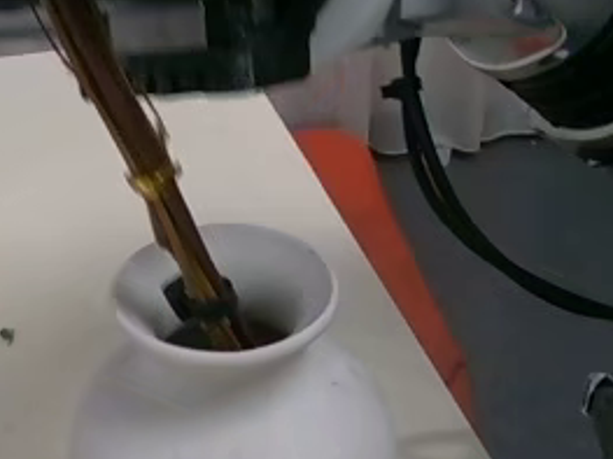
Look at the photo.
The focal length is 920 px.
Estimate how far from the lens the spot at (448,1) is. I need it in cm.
26.2 centimetres

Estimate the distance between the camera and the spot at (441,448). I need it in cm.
32.3 centimetres

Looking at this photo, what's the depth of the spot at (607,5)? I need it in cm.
29.2 centimetres

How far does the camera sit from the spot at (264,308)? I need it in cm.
19.9 centimetres

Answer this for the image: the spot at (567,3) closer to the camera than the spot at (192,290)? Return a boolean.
false

